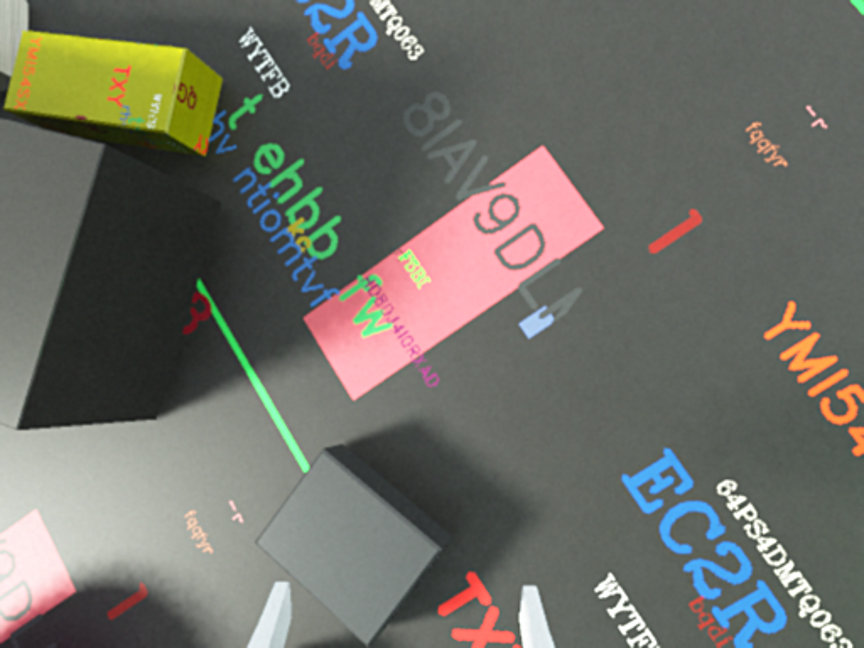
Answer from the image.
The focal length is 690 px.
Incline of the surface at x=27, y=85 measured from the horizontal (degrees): 0°
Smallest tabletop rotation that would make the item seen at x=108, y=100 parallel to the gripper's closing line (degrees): 11°
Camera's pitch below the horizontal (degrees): 76°
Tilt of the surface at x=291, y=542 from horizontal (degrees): 0°
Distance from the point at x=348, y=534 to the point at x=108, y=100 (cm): 17.1 cm
